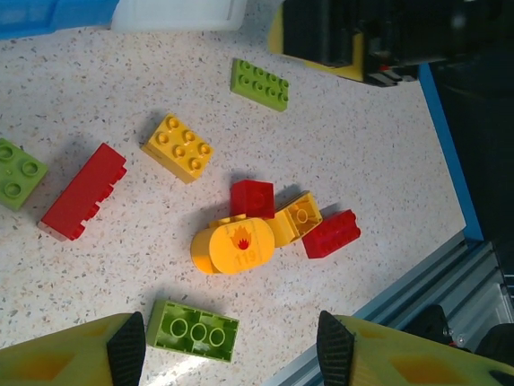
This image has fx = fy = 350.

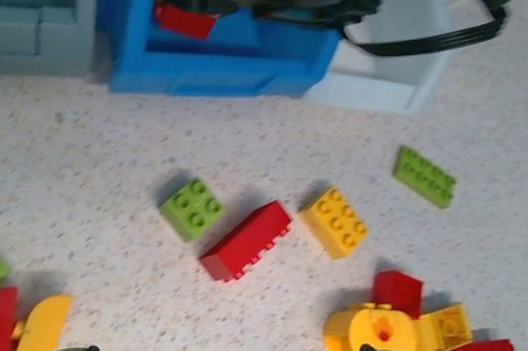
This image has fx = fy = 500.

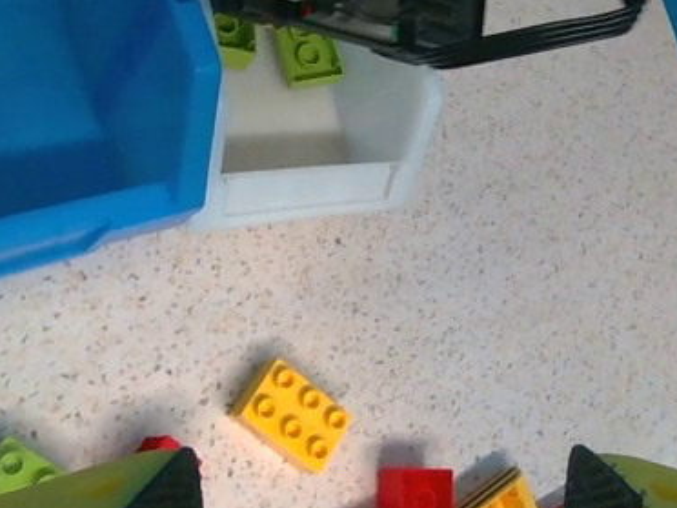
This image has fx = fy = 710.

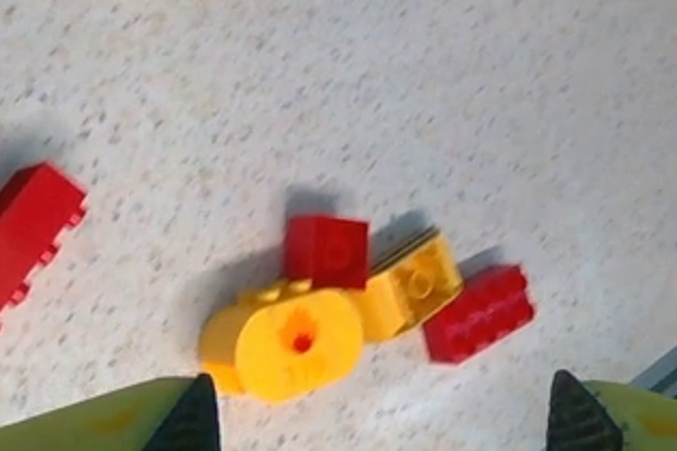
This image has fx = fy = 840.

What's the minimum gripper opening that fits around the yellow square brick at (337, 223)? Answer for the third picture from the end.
It measures about 2.0 inches.
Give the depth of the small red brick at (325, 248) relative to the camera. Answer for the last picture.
It's 14.4 inches away.
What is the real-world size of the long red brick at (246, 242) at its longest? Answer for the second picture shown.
I'd guess 2.7 inches.
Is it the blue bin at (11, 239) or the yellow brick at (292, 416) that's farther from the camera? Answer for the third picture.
The more distant is the yellow brick.
